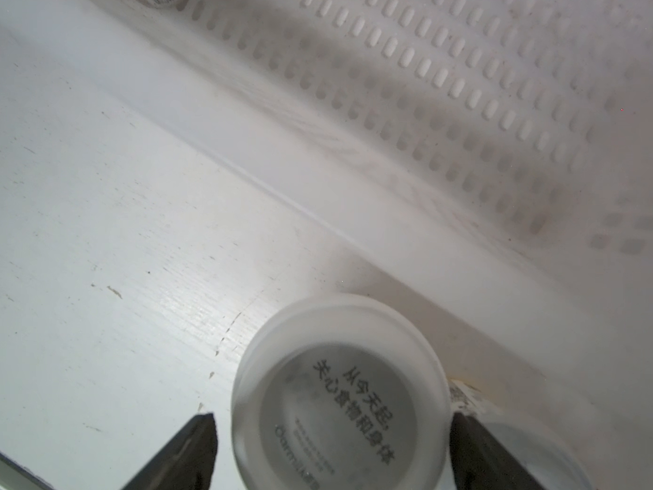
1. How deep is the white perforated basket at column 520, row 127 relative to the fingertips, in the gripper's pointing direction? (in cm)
Approx. 10.4 centimetres.
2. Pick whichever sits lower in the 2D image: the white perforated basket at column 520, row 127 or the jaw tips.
The jaw tips are lower in the 2D image.
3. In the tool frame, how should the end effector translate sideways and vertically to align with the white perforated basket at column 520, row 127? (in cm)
Move the gripper 9.4 centimetres to the right and 6.9 centimetres up.
